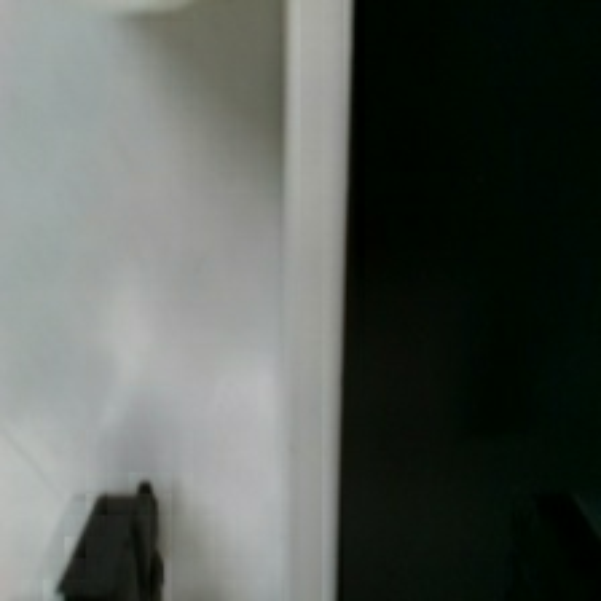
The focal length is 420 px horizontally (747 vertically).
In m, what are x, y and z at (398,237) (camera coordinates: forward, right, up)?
(0.083, 0.018, 0.006)

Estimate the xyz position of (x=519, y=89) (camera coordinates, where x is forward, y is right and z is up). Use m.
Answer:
(0.079, 0.040, 0.022)

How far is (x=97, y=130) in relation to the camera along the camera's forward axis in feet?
0.239

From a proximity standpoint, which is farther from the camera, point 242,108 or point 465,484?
point 465,484

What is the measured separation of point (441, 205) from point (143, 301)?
58 millimetres

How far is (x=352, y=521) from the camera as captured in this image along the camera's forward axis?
0.095m

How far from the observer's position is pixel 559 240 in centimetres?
8.6

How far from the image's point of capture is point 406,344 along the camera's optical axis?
87 millimetres

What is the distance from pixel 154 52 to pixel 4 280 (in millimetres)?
36

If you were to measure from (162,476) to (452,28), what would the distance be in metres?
0.074

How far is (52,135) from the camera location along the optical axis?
0.072 metres

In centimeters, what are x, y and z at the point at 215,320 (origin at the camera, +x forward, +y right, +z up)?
(8.2, -1.7, -0.3)

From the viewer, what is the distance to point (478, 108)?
7.9cm

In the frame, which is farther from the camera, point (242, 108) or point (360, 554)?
point (360, 554)

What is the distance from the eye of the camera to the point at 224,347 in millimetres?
83

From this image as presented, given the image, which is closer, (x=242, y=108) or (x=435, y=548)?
(x=242, y=108)

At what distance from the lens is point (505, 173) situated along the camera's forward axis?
0.082 metres

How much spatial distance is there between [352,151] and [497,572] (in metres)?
0.068

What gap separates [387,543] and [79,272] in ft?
0.235

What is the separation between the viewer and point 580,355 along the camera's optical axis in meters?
0.092
